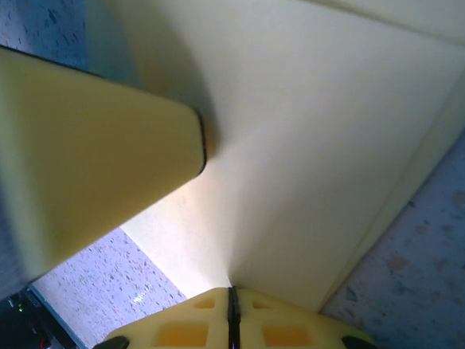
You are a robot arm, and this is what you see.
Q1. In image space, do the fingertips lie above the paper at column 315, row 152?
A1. no

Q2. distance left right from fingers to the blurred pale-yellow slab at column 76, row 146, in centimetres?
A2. left by 2.6

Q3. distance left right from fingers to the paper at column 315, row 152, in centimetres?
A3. right by 1.5

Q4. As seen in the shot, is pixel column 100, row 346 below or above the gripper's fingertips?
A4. below

